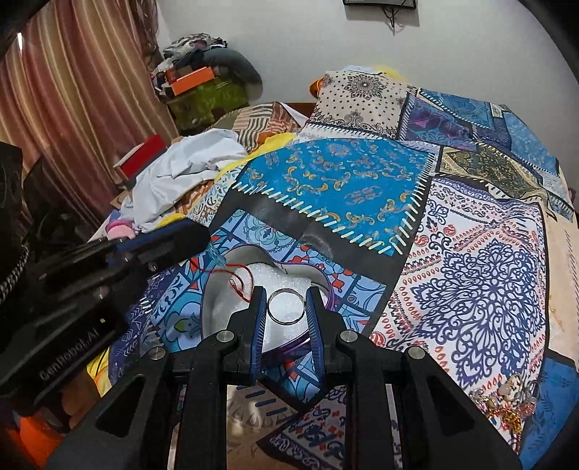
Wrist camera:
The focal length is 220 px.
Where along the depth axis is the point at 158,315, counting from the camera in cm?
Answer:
roughly 20.1 centimetres
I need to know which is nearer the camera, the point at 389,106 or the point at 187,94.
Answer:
the point at 389,106
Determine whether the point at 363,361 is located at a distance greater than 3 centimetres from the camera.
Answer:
yes
